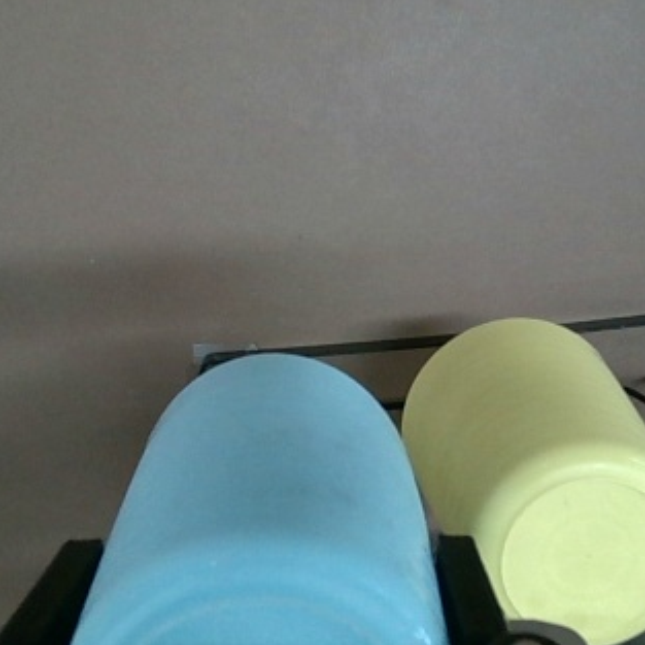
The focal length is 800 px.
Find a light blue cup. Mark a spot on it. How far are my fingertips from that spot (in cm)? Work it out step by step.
Where the fingertips would meet: pixel (271, 570), depth: about 16.4 cm
Light blue cup: pixel (262, 615), depth: about 10.9 cm
Forward = object depth - fingertip depth = 10.9 - 16.4 = -5.5 cm
Right of the fingertips: about 0.2 cm
Down from the fingertips: about -1.5 cm
Distance = sqrt(forward^2 + right^2 + down^2) = sqrt((-5.5)^2 + 0.2^2 + (-1.5)^2) = 5.7 cm
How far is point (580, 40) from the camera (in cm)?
34.0
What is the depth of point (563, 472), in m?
0.19
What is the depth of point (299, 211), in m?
0.34
